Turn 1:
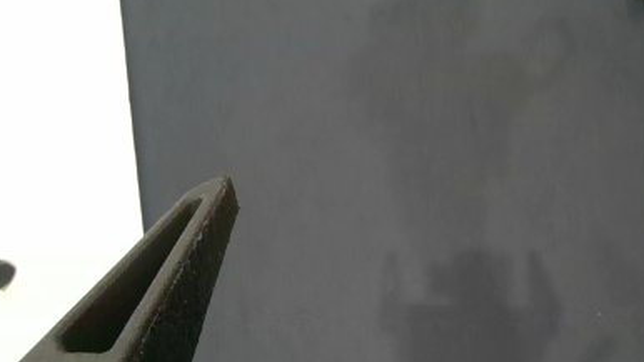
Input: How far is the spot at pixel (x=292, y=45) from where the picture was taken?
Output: about 0.455 m
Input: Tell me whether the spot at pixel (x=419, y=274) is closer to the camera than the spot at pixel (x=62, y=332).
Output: no
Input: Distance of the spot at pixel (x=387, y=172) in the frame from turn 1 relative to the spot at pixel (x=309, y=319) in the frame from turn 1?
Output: about 0.133 m
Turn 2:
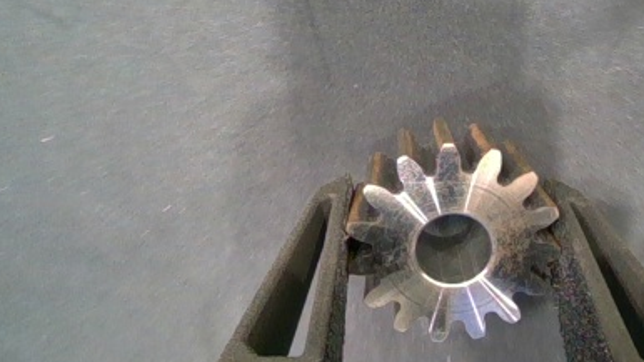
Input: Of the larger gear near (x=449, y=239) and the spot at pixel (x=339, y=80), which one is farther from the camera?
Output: the spot at pixel (x=339, y=80)
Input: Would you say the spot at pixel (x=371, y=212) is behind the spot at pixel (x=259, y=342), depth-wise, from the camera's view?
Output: yes
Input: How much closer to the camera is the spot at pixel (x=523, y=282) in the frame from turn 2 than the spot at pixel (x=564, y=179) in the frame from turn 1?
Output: 0.277 m
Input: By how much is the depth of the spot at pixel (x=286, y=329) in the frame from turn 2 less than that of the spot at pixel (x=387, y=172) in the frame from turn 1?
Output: 0.337 m
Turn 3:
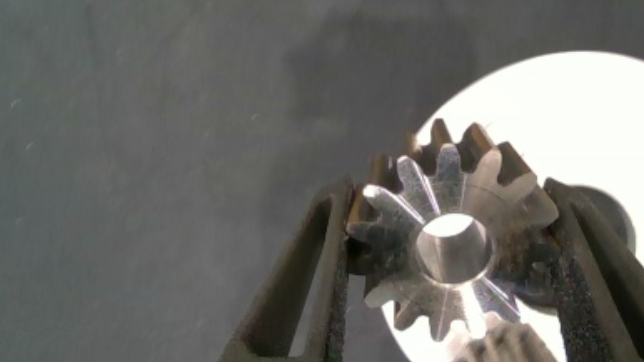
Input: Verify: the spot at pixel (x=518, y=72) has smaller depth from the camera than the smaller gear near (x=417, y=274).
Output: no
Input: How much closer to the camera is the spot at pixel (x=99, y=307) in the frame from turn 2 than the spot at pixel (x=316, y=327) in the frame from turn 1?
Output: 0.268 m
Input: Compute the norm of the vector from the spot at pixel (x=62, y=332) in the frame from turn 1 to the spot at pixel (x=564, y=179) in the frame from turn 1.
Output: about 0.377 m
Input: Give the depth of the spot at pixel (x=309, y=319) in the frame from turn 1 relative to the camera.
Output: about 0.433 m
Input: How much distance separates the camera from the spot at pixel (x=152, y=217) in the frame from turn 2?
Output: about 0.153 m
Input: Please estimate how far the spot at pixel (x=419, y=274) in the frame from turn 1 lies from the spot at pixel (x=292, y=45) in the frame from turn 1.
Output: about 0.211 m
